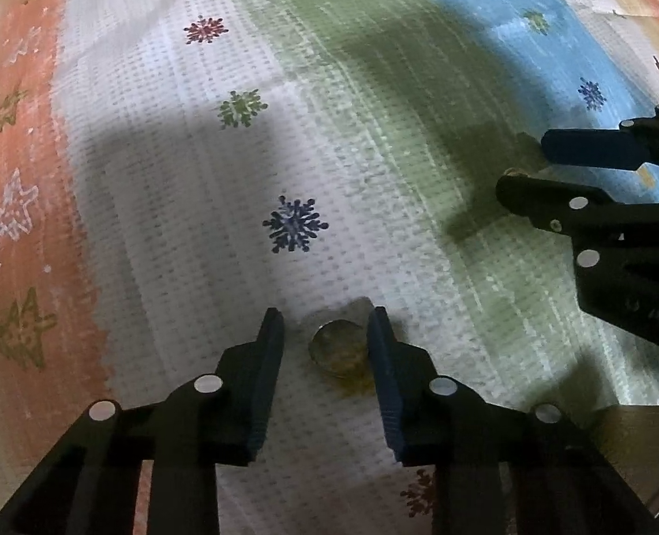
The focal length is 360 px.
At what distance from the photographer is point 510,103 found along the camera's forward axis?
0.475ft

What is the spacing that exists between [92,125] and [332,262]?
0.435 ft

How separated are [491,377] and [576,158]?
4.16 inches

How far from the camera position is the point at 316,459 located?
0.114 meters

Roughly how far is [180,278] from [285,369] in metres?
0.051

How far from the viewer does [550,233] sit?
133 mm

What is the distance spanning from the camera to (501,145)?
0.460 ft

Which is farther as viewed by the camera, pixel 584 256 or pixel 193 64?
pixel 193 64

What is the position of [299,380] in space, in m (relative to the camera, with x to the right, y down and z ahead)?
(-0.010, 0.040, 0.119)

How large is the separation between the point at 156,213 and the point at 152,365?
6.0cm

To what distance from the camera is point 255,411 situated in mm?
78

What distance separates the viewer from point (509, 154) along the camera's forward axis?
5.49 inches

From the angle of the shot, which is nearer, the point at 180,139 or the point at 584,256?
the point at 584,256

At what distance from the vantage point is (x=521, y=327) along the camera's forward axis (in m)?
0.126

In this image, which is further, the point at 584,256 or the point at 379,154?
the point at 379,154

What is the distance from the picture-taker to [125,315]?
120 millimetres

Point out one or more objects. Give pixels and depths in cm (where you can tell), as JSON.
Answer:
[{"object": "cloth", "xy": [261, 113], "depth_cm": 13.8}, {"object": "wide gold ring", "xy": [339, 347]}]

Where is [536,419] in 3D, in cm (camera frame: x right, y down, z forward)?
(4.8, 3.6, 6.6)
